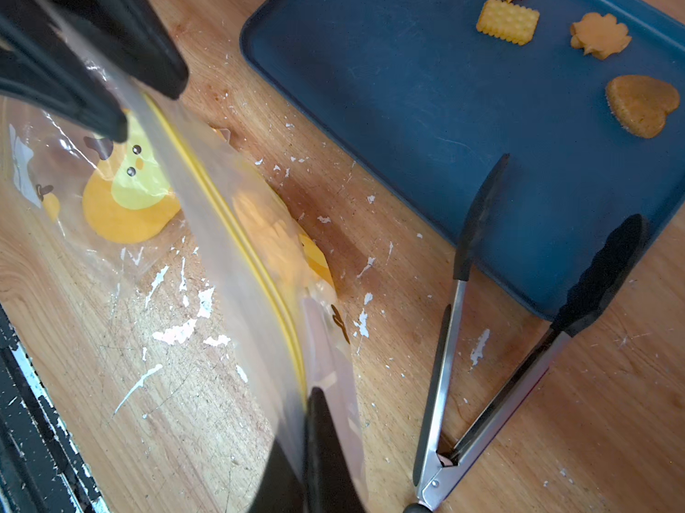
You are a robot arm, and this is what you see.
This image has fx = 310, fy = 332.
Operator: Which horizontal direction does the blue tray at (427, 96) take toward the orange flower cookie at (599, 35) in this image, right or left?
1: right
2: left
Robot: 1
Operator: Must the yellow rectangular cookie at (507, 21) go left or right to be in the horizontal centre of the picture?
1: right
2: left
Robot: 2
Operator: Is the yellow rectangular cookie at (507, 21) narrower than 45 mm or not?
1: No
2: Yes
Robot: 2
